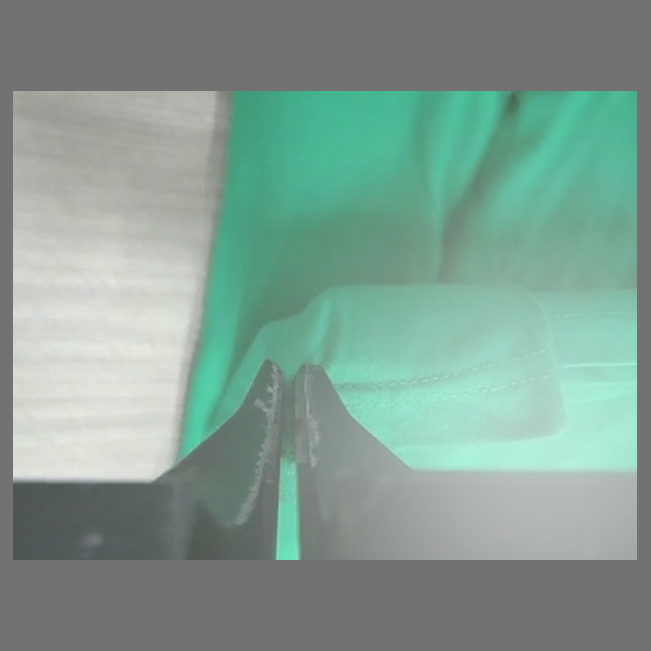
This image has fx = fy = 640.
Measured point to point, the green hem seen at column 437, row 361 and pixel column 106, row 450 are 0.124 m apart.
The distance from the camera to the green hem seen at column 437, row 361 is 0.156 m.
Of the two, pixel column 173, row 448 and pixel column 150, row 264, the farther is pixel column 173, row 448.
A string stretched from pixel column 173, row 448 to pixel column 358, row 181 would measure 0.115 m.
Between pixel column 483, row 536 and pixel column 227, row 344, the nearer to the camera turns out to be pixel column 483, row 536.
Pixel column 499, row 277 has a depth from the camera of 0.217 m.
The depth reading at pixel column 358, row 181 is 0.187 m.
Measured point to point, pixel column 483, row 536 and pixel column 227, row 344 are 0.175 m apart.
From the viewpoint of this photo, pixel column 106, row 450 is 0.219 m away.
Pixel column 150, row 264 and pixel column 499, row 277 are 0.114 m apart.
